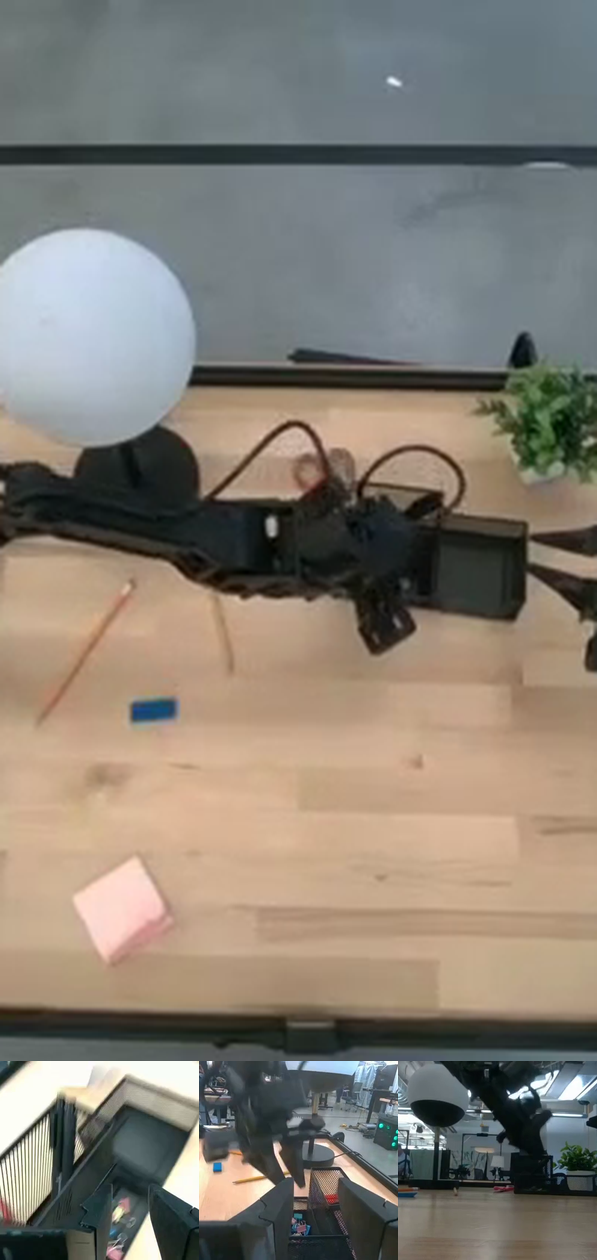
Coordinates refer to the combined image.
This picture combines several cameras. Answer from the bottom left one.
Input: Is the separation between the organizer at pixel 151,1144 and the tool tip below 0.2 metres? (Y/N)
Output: Y
